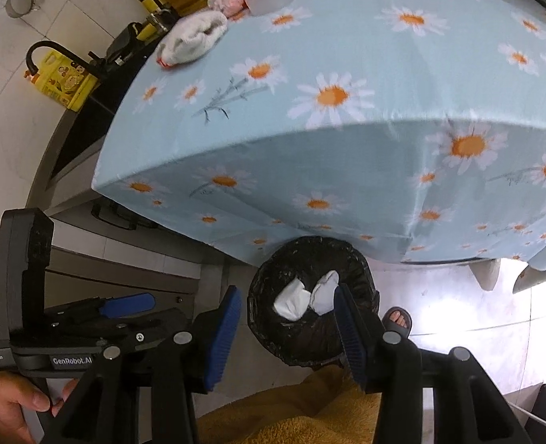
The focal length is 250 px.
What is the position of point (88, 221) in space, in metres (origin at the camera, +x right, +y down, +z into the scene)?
(-0.580, -0.008, 0.613)

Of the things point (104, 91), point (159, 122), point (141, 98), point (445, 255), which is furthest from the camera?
point (104, 91)

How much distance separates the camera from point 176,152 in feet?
0.598

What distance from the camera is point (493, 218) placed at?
0.686 ft

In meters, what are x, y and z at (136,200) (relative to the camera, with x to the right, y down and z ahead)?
(-0.177, -0.028, 0.283)

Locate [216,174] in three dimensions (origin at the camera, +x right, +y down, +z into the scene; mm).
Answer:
(-49, -42, 209)

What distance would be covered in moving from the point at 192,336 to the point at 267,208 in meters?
0.215

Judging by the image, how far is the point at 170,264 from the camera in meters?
1.002

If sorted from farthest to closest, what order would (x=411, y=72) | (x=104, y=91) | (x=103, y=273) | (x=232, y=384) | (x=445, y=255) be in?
1. (x=232, y=384)
2. (x=103, y=273)
3. (x=104, y=91)
4. (x=445, y=255)
5. (x=411, y=72)

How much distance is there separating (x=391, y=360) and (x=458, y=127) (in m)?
0.131

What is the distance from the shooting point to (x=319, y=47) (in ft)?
0.520

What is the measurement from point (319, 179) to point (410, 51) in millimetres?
130

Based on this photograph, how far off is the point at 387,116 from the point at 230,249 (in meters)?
0.436

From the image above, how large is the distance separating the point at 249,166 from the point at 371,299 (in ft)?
1.083

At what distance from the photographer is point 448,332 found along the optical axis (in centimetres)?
68.5

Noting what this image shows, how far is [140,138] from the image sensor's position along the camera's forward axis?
221 mm

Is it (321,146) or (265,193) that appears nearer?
(321,146)

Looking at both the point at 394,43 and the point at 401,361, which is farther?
the point at 394,43

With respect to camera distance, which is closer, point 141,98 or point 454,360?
point 454,360

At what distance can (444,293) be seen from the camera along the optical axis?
0.740 meters

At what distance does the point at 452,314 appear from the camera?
701 millimetres

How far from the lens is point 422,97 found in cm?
11.3

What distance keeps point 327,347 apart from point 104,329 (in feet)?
1.313
